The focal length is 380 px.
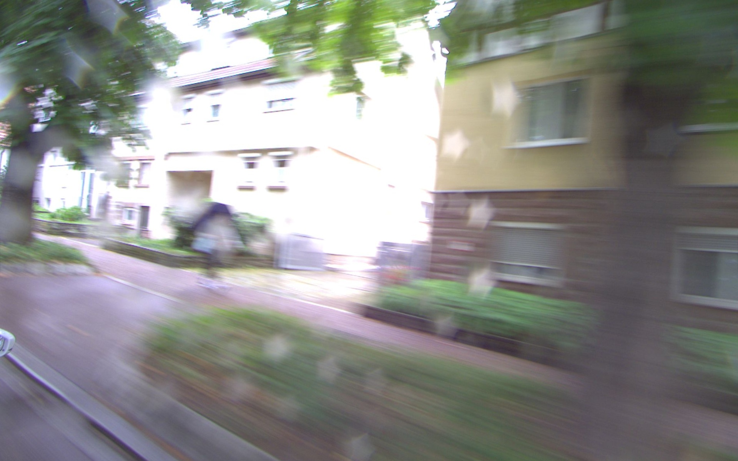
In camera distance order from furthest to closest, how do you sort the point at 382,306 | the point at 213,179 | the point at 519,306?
the point at 213,179
the point at 382,306
the point at 519,306

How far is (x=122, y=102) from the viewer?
8750 millimetres

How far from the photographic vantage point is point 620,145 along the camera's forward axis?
2.05 meters

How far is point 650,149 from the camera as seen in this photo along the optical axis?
1.98 meters

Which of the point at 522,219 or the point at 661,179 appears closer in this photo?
the point at 661,179

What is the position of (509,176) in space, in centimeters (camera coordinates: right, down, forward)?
(289, -128, 791)

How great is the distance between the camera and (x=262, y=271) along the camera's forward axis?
1133cm

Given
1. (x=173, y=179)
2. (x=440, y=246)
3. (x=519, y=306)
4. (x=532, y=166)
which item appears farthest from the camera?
(x=173, y=179)

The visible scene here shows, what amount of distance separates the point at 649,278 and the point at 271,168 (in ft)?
43.8

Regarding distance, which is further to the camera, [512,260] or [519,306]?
[512,260]

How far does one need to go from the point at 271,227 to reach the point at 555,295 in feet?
28.5

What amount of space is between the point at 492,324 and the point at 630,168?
4.07 metres

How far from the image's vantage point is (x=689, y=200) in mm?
1937

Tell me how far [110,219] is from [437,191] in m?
17.3

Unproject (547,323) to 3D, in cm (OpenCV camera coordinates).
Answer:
(260, 117, 556)

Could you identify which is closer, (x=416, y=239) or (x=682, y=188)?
(x=682, y=188)

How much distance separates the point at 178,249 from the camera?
35.9 ft

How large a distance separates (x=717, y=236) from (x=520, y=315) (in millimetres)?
3947

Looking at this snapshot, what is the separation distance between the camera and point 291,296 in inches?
315

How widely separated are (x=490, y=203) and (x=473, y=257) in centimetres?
116

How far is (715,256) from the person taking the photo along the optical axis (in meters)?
2.06

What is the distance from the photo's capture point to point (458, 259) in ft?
27.9

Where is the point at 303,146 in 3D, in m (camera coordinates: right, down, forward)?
(-2.34, -3.16, 13.18)
